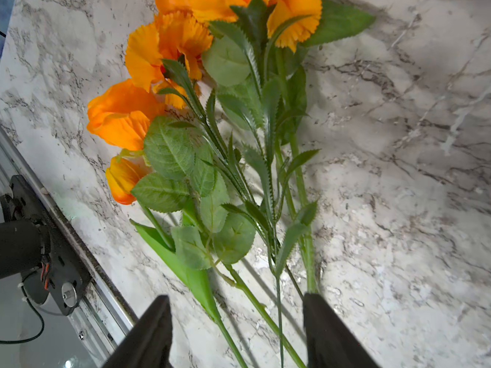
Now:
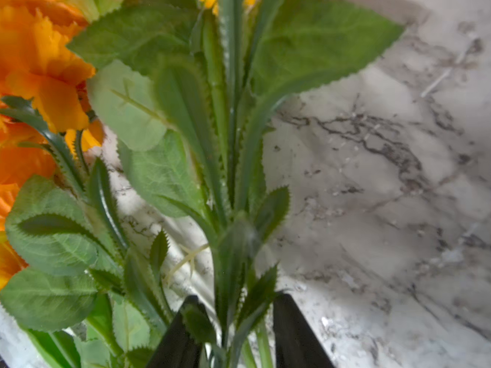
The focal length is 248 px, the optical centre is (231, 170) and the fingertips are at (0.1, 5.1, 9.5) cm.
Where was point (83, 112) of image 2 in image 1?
[199, 69]
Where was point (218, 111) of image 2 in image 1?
[279, 61]
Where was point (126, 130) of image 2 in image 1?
[224, 76]
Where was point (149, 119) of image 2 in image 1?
[238, 68]
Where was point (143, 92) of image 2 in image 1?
[238, 53]
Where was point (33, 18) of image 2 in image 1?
[184, 17]
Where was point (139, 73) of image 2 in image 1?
[236, 43]
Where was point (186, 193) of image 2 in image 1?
[257, 113]
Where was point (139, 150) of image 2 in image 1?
[229, 87]
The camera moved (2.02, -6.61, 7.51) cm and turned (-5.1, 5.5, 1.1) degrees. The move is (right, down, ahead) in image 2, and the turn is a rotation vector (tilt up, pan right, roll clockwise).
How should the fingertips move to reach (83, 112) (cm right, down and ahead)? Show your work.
Match in image 1: (199, 69)
Lens distortion: small
Corrected for the turn = (199, 69) rotated by (5.1, -5.5, -1.1) degrees = (170, 41)
Shift in x = 170 − 83 = 87 px
Pixels from centre = 170 − 231 = -61 px
Depth = (focal length × move right − pixels from centre × move ahead) ÷ shift = (248 × 2.02 − (-61) × 7.51) ÷ 87 = (500.96 − (-458.11)) ÷ 87 = 959.07 ÷ 87 = 11.0 cm
Right of the camera ≈ -6.6 cm
Down from the camera ≈ -2.4 cm
Offset = (right, down, depth) − fingertips = (-6.6, -2.4, 11.0) − (0.1, 5.1, 9.5) = (-6.7, -7.5, 1.5) cm
Between the fingers? no
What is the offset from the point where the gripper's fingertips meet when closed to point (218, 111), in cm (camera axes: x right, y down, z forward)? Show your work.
Match in image 1: (279, 61)
Lens distortion: small, but non-square pixels can throw off triangulation
Depth by eye ≈ 8.0 cm
Right of the camera = (x − centre x) × depth ÷ focal length = (218 − 231) × 8.0 ÷ 248 = -0.4 cm
Down from the camera = (y − centre y) × depth ÷ focal length = (111 − 170) × 8.0 ÷ 248 = -1.9 cm
Offset = (right, down, depth) − fingertips = (-0.4, -1.9, 8.0) − (0.1, 5.1, 9.5) = (-0.5, -7.0, -1.5) cm
Between the fingers? no
